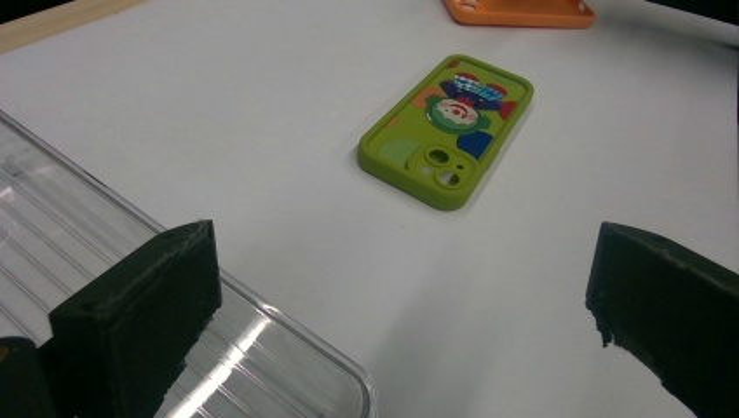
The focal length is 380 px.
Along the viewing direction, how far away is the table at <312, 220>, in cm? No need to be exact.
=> Around 21 cm.
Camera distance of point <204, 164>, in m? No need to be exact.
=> It's 0.23 m away.
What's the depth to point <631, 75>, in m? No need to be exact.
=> It's 0.34 m away.
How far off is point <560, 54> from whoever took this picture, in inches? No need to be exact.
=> I'd say 14 in.
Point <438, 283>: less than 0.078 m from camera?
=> No
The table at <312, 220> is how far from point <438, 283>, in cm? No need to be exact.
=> Just about 7 cm.
